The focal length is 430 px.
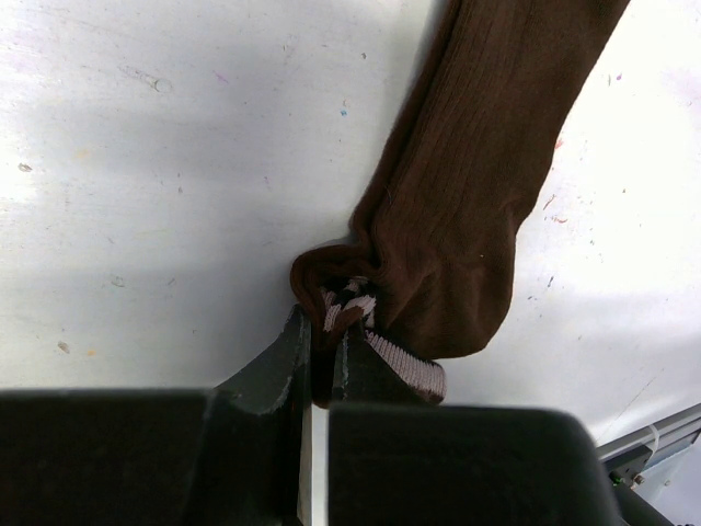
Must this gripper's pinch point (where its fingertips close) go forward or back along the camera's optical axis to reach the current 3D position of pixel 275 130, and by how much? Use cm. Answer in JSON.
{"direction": "back", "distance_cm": 2.5}

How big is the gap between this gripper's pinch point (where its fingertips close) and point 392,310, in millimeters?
25

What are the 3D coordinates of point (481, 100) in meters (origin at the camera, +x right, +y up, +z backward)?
(0.047, 0.058, -0.150)

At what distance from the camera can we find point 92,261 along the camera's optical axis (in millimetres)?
115

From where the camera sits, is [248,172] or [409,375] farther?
[409,375]

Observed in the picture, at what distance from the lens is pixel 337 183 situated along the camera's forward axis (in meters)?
0.14

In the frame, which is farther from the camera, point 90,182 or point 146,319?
point 146,319

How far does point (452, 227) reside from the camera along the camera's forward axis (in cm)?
16.7

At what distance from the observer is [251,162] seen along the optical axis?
0.12m

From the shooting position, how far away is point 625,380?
0.36m

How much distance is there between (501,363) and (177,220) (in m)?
0.20

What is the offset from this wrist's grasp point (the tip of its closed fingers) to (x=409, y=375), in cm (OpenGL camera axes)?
(2.8, -2.2, -0.8)

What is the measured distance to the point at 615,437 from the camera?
1.358ft

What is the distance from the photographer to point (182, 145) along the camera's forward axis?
11.4 centimetres

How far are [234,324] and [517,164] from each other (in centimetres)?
12.5

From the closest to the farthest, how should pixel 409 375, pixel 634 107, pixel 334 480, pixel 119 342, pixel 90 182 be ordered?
pixel 334 480 → pixel 90 182 → pixel 119 342 → pixel 409 375 → pixel 634 107

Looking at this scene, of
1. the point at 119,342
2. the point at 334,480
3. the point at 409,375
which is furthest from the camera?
the point at 409,375

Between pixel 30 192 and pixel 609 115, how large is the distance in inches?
8.87

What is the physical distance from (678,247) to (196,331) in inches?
12.77

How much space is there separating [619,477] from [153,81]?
0.53 m

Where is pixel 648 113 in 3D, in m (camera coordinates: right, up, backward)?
(0.150, 0.076, -0.212)

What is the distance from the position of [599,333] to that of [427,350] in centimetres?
17.3

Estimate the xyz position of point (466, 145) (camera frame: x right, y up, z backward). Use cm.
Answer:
(4.2, 4.4, -15.5)

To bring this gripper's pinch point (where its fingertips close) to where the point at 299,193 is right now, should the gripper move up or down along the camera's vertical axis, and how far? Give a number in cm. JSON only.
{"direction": "up", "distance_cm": 4.1}

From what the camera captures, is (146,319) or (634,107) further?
(634,107)

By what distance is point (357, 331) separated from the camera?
0.390ft

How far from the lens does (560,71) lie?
0.527 ft
